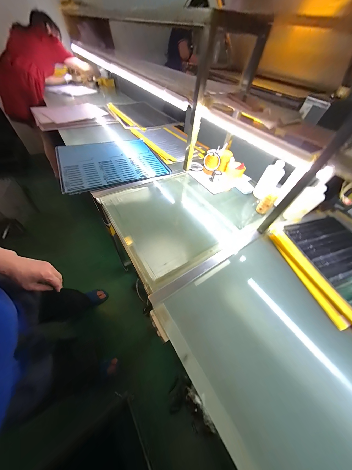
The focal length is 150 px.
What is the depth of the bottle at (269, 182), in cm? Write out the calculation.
Edge pixels: (282, 160), (256, 198)
Actual size ≈ 21.0 cm
Apparent size = √((282 − 256)² + (198 − 160)²) = 46 px
Depth = focal length × actual size / apparent size = 150 × 21.0 / 46 = 68.5 cm
